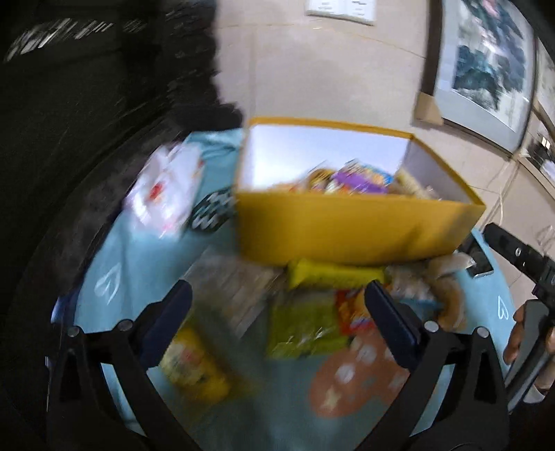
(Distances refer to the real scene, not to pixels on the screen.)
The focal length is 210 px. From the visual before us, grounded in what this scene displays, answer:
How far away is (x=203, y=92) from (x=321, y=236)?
432 millimetres

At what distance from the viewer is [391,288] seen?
0.699ft

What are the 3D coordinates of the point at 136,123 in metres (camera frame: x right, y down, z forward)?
(-0.279, -0.192, 0.323)

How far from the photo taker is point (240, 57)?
1.367 ft

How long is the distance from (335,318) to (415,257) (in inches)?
5.82

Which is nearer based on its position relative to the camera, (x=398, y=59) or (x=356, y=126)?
(x=356, y=126)

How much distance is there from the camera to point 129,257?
0.242m

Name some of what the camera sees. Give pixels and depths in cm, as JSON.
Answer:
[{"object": "open yellow box", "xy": [347, 229], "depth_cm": 19.9}, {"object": "light blue tabletop", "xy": [114, 250], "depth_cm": 22.6}, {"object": "red packet", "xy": [350, 309], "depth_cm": 20.0}, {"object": "white bag", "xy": [163, 187], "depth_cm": 27.3}, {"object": "yellow bar", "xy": [333, 274], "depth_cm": 21.2}, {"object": "green packet", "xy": [302, 330], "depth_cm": 18.7}]

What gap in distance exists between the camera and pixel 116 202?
0.813ft

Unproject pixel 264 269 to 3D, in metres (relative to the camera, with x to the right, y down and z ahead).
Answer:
(-0.013, 0.052, 0.227)

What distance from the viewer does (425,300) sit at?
0.634 ft

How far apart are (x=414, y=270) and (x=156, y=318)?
11.60 inches

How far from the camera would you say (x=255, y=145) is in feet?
1.214

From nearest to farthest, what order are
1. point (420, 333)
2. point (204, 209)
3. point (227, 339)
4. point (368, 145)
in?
1. point (420, 333)
2. point (227, 339)
3. point (204, 209)
4. point (368, 145)

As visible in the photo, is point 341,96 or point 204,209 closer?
point 204,209

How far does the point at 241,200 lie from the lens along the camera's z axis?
0.174m

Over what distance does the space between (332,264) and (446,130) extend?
2.198 ft

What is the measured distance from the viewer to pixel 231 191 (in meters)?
0.362
